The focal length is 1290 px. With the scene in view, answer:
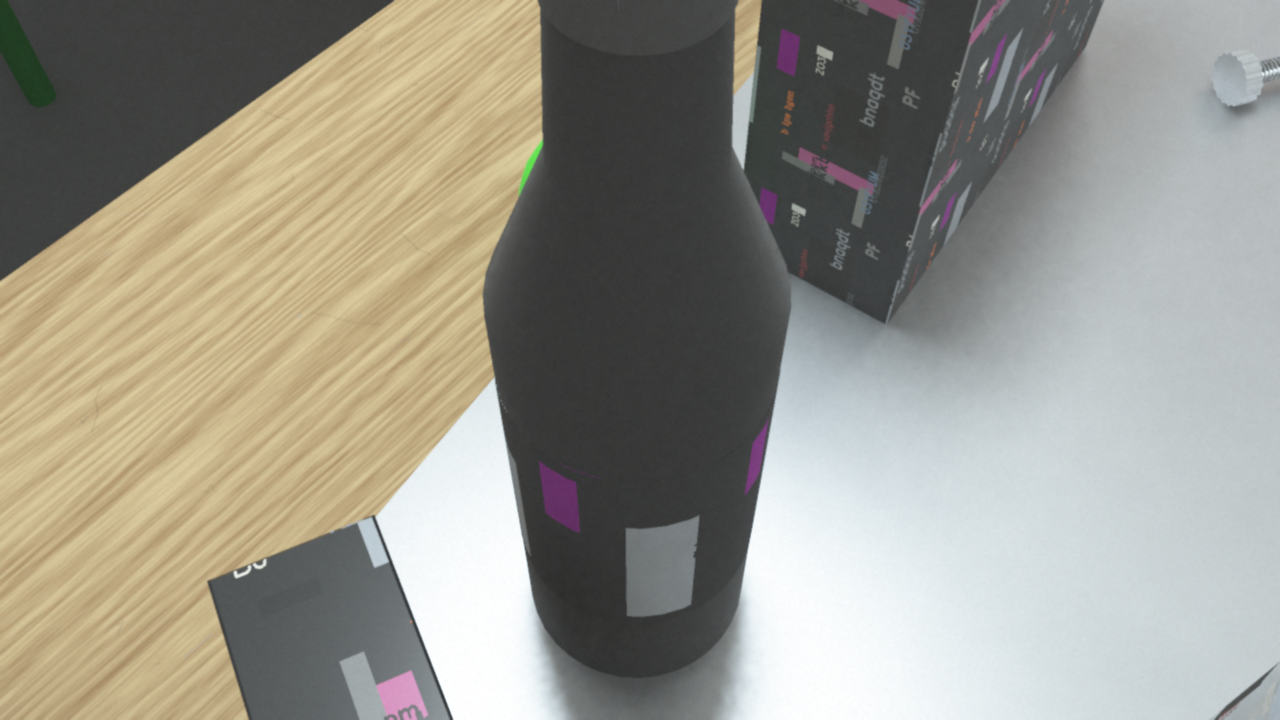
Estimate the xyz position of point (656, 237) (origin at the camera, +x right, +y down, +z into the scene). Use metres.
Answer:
(0.003, -0.020, 0.211)

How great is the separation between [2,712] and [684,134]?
0.266 metres

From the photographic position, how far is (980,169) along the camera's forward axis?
417 millimetres

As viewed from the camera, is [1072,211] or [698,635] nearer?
[698,635]

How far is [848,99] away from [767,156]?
4.3cm

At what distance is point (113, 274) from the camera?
0.425 metres

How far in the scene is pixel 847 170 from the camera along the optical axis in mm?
371

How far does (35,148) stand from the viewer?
1257 mm

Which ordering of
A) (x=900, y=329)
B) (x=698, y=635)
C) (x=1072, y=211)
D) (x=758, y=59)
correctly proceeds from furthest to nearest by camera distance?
(x=1072, y=211) > (x=900, y=329) > (x=758, y=59) > (x=698, y=635)

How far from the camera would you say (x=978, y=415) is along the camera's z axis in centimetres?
39.6

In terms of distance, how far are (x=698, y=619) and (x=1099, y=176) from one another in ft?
0.751

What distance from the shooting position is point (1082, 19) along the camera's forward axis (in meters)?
0.442

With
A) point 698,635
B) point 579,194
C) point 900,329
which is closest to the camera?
point 579,194

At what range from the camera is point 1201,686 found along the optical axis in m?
0.350

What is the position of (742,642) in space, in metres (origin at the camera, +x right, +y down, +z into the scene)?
(0.028, 0.078, 0.356)

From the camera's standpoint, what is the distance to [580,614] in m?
0.321

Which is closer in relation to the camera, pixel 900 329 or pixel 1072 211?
pixel 900 329

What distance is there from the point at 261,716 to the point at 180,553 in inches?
5.25

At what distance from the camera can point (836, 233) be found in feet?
1.295

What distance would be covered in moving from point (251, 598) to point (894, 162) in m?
0.204

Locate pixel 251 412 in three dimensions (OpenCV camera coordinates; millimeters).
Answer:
(-119, 16, 396)

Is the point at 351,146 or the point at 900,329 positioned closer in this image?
the point at 900,329

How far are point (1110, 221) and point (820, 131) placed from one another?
13.1 centimetres
